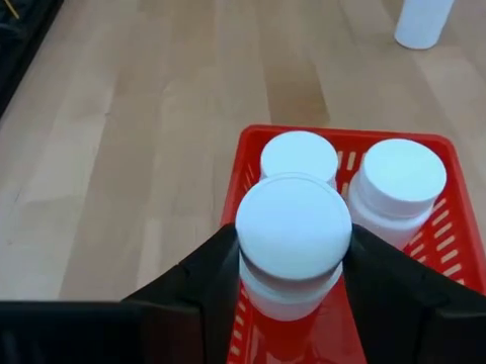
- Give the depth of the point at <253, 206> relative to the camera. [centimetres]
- It's roughly 10.8 cm from the lens.
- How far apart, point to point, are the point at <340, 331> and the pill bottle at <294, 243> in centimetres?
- They're about 10.4 cm apart.
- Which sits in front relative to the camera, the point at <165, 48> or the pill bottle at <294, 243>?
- The pill bottle at <294, 243> sits closer.
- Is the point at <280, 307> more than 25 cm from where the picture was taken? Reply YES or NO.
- NO
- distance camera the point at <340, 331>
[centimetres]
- 17.5 cm, roughly.
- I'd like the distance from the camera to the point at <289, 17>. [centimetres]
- About 36.7 cm from the camera.
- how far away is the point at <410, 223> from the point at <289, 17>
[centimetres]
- They're about 30.0 cm apart.
